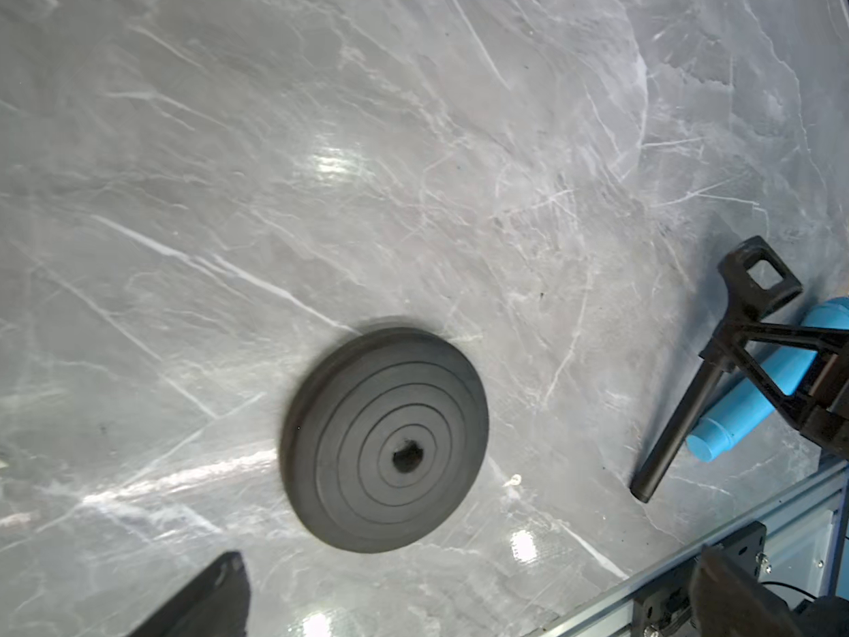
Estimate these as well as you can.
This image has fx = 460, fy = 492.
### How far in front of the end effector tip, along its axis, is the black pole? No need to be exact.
approximately 9 inches

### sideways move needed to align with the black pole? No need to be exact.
7 inches right

